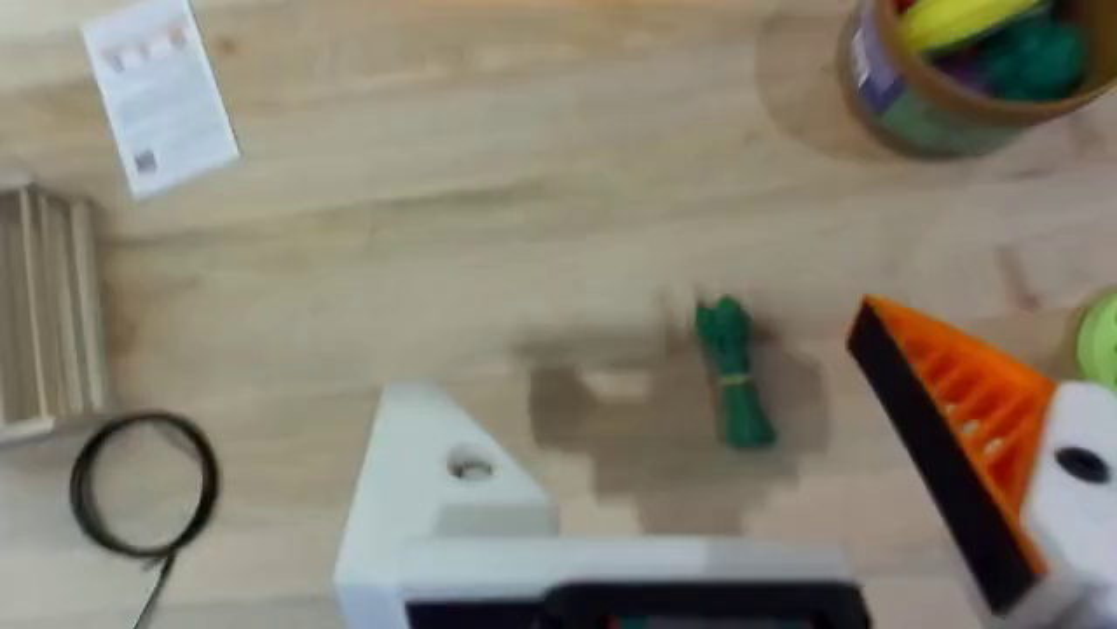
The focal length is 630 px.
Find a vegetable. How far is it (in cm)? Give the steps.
Location: (733, 371)
Opposite edges: (717, 299), (749, 448)
Apparent span = √((749 − 717)² + (448 − 299)²) = 152 px
Physical span ≈ 10.2 cm
Distance = focal length × physical span / apparent span = 630 × 10.2 / 152 = 42.3 cm
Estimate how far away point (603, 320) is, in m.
0.447
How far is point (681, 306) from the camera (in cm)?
44.3
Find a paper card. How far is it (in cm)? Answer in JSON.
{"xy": [161, 95], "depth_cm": 55.0}
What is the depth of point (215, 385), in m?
0.470
